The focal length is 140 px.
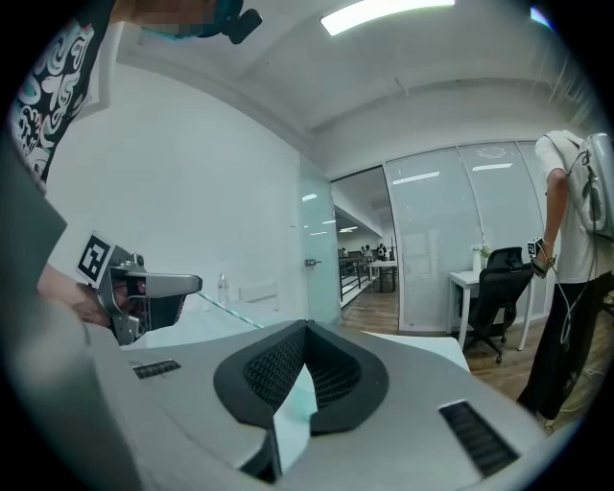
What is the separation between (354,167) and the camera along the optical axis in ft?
6.720

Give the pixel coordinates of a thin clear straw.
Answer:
(231, 312)

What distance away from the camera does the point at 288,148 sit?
1.583 meters

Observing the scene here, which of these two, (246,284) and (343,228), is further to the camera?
(343,228)

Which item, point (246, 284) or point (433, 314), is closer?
point (246, 284)

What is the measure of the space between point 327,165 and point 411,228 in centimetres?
168.1

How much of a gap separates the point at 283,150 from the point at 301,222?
2.915 ft

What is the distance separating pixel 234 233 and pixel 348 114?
264.4cm

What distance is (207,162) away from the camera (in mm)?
856

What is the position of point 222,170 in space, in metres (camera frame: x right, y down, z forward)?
(-0.657, -0.580, 0.947)

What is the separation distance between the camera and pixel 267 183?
1.292 m

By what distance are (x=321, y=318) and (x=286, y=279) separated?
80.2 cm

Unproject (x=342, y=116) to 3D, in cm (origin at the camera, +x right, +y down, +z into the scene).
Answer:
(58.9, -222.1, 197.2)

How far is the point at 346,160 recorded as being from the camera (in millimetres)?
2116

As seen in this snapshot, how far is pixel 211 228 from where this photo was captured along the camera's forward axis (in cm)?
87.7

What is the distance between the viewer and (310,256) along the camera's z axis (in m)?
1.674

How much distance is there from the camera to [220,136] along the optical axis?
924 millimetres

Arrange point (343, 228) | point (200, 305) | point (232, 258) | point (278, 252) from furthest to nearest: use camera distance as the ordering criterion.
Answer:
1. point (343, 228)
2. point (278, 252)
3. point (232, 258)
4. point (200, 305)
